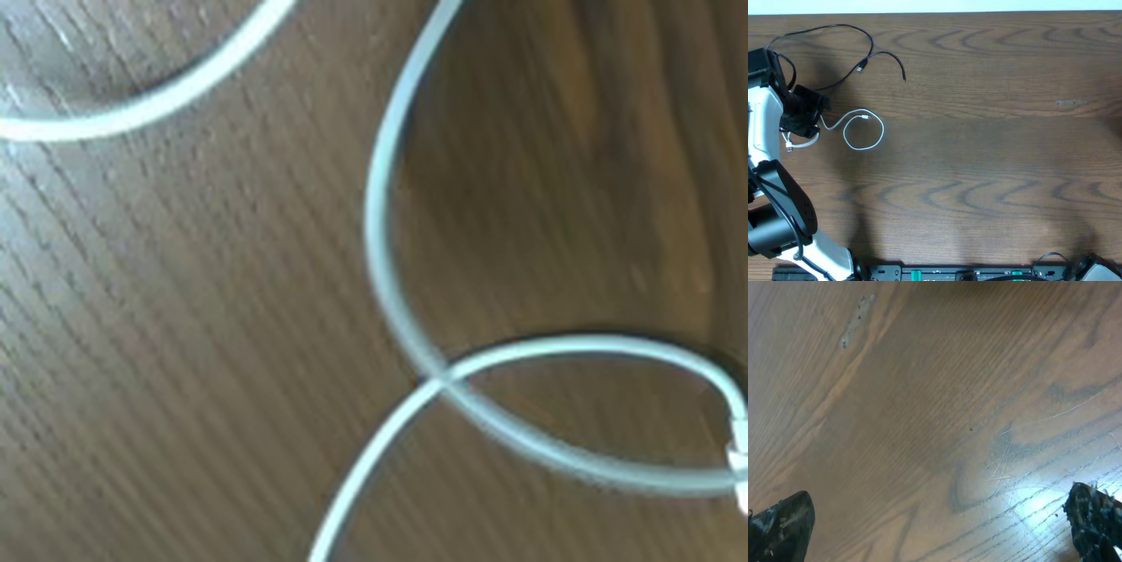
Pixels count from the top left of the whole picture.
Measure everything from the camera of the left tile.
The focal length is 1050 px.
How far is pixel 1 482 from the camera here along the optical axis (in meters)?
0.188

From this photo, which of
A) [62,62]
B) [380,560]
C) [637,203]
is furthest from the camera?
[380,560]

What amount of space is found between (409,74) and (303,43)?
1.7cm

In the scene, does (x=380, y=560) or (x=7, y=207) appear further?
(x=380, y=560)

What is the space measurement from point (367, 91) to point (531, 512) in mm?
91

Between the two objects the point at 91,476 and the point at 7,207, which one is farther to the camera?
the point at 91,476

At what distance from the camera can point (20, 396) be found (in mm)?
183

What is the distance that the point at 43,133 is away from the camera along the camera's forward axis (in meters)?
0.164

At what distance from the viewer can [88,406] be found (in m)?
0.185

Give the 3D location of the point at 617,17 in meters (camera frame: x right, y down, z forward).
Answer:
(0.040, -0.043, 0.171)

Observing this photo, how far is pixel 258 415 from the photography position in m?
0.190

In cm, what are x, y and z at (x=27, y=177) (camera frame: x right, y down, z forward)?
(-5.1, -1.5, 16.9)

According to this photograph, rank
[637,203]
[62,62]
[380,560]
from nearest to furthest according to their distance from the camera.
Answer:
[62,62] → [637,203] → [380,560]

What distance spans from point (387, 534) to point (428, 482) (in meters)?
0.014

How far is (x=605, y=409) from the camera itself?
7.88 inches

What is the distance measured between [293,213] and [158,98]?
0.028 m

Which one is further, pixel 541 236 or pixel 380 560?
pixel 380 560

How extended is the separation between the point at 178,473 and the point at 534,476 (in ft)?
0.222

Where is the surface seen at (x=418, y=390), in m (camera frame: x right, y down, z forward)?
(0.009, 0.020, 0.192)

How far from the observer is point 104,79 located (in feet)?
0.540

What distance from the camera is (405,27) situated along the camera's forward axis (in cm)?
16.7

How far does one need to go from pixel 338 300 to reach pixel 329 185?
2.1 centimetres

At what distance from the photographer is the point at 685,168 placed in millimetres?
183
